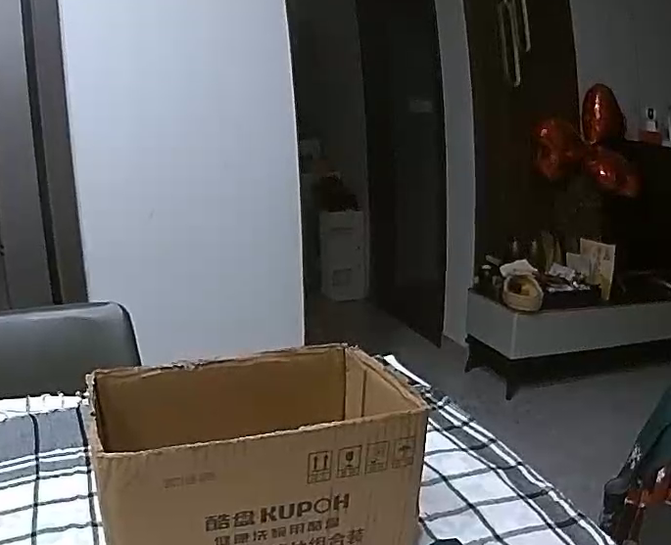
**Camera-to-spot at pixel <111, 210> range?**
4.8 feet.

**Find the depth of the spot at pixel <517, 59>.**
8.5 feet.

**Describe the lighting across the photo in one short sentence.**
The foreground is moderately lit, while the room behind it is dim.

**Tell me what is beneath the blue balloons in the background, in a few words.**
The balloons are red, above a cluttered low cabinet.

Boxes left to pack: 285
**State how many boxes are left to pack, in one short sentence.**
There are 285 boxes left to pack.

**Length of the straight line joining the spot at pixel <111, 210> and the cardboard box seen at <256, 481>?**
4.1 feet.

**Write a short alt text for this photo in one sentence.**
An open cardboard box sits on a checked tablecloth, with a dim room and red balloons behind it.

